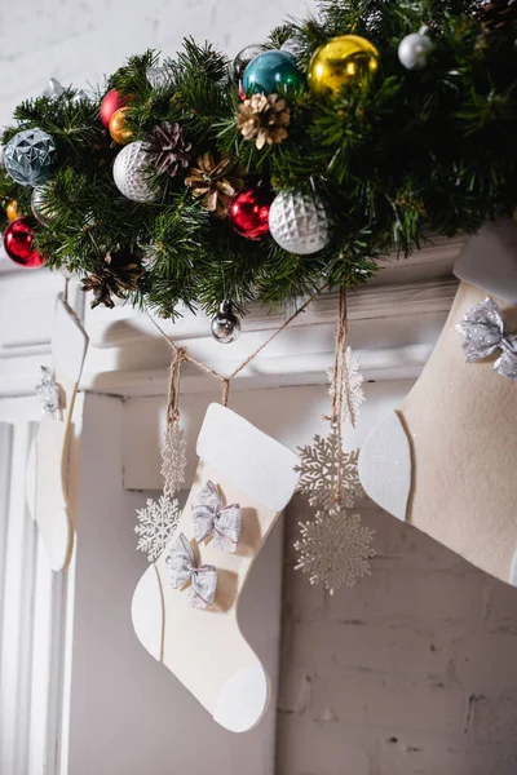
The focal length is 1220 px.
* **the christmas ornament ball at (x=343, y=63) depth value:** 0.93 m.
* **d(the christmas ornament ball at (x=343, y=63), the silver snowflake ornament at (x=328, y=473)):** 0.34 m.
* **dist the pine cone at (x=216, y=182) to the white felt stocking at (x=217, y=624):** 0.41 m.
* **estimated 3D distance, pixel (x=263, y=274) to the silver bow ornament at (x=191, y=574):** 0.29 m.
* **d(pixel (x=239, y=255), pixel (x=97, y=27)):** 0.60 m.
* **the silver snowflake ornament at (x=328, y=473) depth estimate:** 1.06 m.
